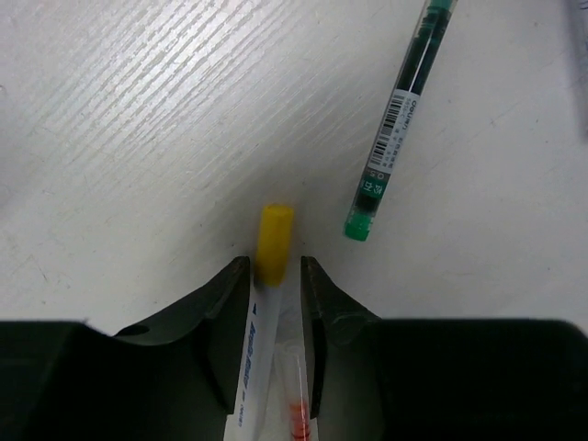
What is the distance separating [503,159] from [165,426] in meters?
0.154

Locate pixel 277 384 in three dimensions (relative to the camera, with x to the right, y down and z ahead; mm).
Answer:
(-5, 77, 172)

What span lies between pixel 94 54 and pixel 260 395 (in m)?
0.156

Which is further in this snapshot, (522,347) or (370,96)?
(370,96)

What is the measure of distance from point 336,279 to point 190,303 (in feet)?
0.262

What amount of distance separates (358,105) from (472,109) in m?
0.047

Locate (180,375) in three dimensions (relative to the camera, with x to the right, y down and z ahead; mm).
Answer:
(-18, 25, 60)

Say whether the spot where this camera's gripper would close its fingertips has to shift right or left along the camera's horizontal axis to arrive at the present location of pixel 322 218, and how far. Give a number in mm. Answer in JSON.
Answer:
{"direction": "right", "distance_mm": 20}

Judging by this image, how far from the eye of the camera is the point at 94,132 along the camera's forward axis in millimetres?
128

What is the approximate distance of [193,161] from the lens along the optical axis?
0.444ft

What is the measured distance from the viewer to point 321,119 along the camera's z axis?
0.136 metres

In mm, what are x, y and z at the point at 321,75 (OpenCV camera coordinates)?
(12, -54, 131)

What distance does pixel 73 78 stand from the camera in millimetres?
122

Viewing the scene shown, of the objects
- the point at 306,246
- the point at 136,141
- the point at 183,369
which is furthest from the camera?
the point at 306,246

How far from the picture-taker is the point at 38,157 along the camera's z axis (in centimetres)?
12.9

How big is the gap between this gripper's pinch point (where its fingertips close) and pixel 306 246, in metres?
0.015

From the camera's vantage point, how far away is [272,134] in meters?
0.136

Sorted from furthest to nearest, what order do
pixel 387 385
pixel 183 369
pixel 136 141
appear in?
pixel 136 141, pixel 183 369, pixel 387 385

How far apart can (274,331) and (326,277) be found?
0.190 feet

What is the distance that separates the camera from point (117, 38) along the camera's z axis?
12.0cm

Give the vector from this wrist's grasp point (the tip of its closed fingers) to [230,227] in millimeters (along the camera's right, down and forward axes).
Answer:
(-17, -15, -4)

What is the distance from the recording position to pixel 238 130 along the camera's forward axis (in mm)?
134

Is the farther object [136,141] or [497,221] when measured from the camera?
[497,221]

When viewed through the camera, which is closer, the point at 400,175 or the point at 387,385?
the point at 387,385

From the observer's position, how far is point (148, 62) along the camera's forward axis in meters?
0.124

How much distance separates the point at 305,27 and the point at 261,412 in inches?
6.64

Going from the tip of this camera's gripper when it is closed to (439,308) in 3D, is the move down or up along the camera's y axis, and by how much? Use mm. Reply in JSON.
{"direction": "down", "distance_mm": 23}
